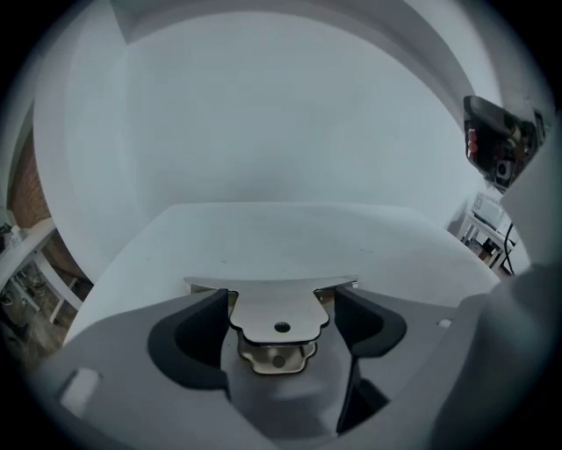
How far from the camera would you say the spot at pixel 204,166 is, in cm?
32.5 centimetres

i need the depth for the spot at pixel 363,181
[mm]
420 millimetres

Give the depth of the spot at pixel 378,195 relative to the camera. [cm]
45.7 centimetres

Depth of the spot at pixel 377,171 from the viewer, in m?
0.404 metres

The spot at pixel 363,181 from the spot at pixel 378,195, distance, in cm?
10.4 centimetres

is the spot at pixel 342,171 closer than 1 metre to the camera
yes

